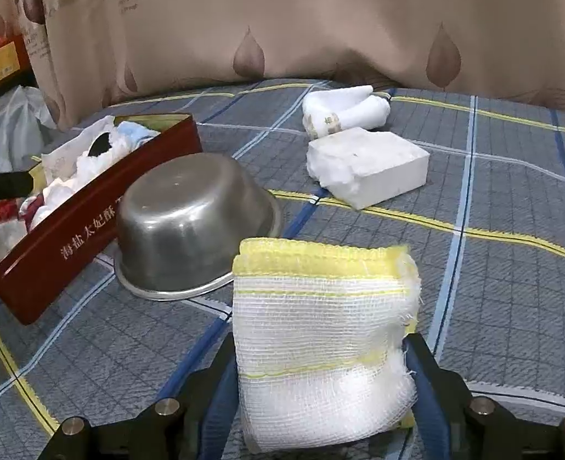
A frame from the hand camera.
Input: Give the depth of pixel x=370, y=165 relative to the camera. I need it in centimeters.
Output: Around 22.0cm.
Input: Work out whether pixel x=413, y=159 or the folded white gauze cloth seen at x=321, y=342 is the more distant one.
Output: Pixel x=413, y=159 sits farther back.
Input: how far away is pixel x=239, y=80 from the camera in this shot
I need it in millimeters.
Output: Around 503mm.
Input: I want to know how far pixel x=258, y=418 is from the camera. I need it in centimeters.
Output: Its depth is about 9.4cm.
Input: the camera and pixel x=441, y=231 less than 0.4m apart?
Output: Yes
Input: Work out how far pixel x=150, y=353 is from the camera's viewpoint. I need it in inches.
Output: 6.3in, roughly.
